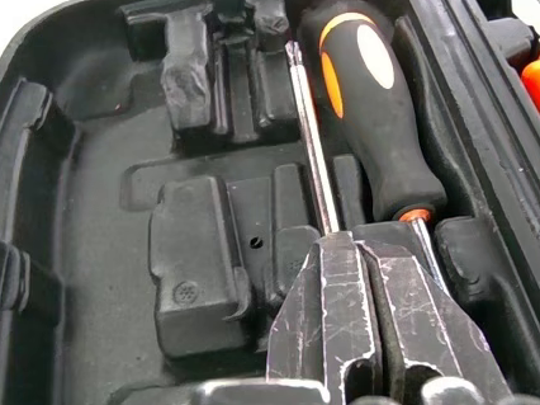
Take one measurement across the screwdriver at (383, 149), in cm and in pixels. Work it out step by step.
Actual span: about 1.8 cm
Opposite edges: (359, 158), (417, 137)
Apparent span = sqrt((417 - 359)^2 + (158 - 137)^2) = 62 px
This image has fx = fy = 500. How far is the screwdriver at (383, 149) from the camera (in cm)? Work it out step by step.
Distance = focal length * actual span / apparent span = 500 * 1.8 / 62 = 14.5 cm
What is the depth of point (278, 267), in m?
0.12
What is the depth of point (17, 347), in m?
0.12
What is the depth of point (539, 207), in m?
0.12
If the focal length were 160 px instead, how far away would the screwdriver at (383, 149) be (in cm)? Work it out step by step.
Distance = focal length * actual span / apparent span = 160 * 1.8 / 62 = 4.6 cm
